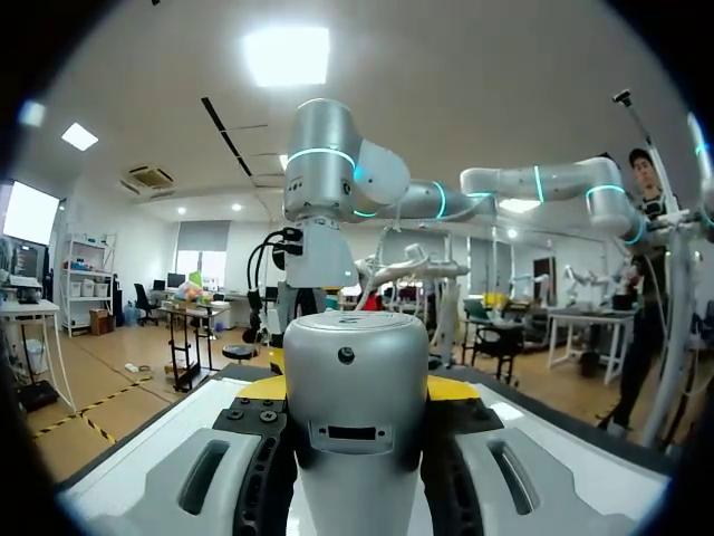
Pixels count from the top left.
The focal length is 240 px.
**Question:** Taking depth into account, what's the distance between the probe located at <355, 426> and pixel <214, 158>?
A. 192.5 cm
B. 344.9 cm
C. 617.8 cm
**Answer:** B

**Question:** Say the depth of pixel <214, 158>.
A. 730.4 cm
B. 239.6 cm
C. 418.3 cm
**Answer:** B

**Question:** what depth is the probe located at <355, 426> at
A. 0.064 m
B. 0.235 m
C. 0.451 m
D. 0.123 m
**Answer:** A

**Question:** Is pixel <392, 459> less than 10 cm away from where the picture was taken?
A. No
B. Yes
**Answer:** B

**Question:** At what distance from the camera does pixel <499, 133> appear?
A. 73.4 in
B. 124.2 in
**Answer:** A

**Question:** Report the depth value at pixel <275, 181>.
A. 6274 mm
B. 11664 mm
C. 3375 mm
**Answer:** C

